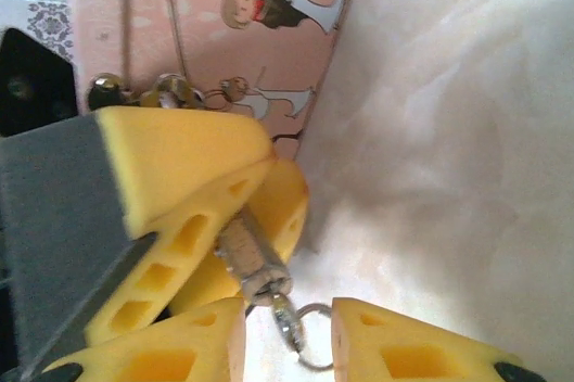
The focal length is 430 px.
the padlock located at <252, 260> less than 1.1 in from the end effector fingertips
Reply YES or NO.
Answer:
YES
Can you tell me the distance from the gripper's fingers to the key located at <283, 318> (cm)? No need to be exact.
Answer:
approximately 1 cm
